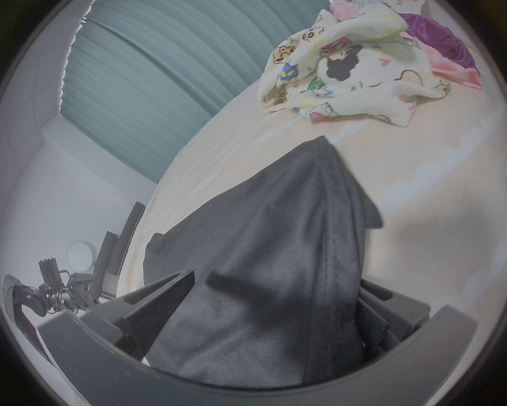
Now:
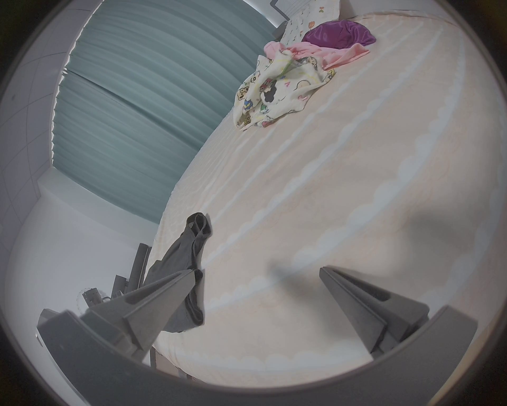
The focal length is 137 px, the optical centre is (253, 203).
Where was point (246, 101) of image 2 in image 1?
[288, 67]
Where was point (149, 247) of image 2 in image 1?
[143, 209]
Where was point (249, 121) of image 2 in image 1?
[282, 100]
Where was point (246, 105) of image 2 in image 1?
[286, 73]
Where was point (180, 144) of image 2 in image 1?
[195, 107]
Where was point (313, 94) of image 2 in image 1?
[419, 106]
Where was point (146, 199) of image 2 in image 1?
[151, 159]
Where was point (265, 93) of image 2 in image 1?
[331, 61]
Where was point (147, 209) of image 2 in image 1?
[151, 169]
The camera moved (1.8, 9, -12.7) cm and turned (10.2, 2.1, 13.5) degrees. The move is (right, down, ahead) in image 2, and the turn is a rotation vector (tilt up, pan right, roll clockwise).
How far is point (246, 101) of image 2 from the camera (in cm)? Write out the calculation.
Match in image 1: (288, 67)
Lens distortion: too large to triangulate
Depth ≈ 29.6 cm
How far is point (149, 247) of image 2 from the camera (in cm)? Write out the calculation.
Match in image 1: (143, 209)
Lens distortion: too large to triangulate
Depth ≈ 194.3 cm
